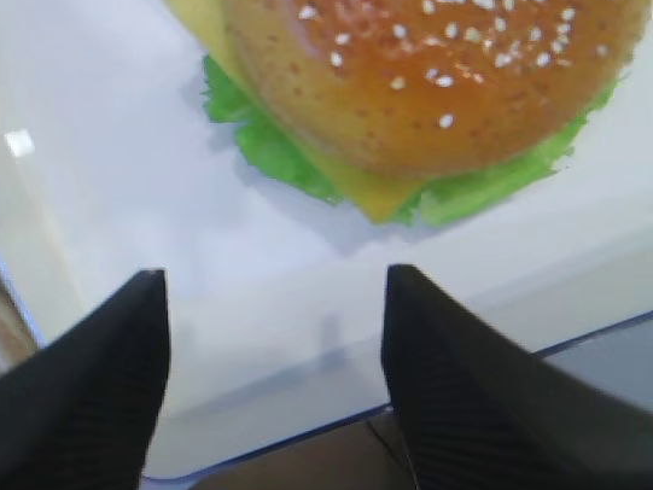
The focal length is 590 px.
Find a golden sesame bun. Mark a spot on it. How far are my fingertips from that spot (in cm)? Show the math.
Where the fingertips would meet: pixel (273, 332), depth ≈ 12.1 cm
Golden sesame bun: pixel (426, 54), depth ≈ 11.6 cm
Forward = object depth - fingertip depth = 11.6 - 12.1 = -0.5 cm
Right of the fingertips ≈ 3.0 cm
Down from the fingertips ≈ -5.5 cm
Distance = sqrt(forward^2 + right^2 + down^2) = sqrt((-0.5)^2 + 3.0^2 + (-5.5)^2) = 6.3 cm
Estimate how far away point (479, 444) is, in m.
0.071
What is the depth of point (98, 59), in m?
0.218
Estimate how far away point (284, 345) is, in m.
0.216
